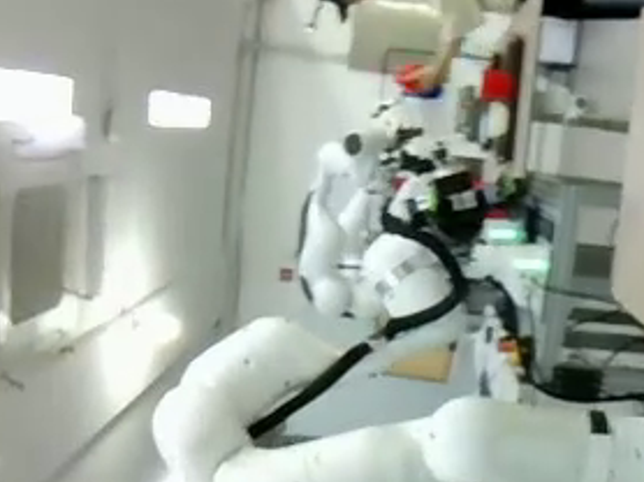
Estimate the camera's range to the spot at pixel 96,295. (in feet)
About 13.2 feet.
the depth at the spot at pixel 154,235? (in feet)
About 15.8 feet.
How much further away from here is the spot at pixel 110,358 than the spot at pixel 45,436? (in feet)
About 2.4 feet.
I'm checking: the spot at pixel 142,390 further than 27 feet from the camera?
No.
Work out how far the spot at pixel 177,70 is from the camera's viewpoint. (in feet)
About 16.0 feet.
Work out how far the spot at pixel 154,137 is from the camera's viewpoint. (in feet)
About 15.1 feet.
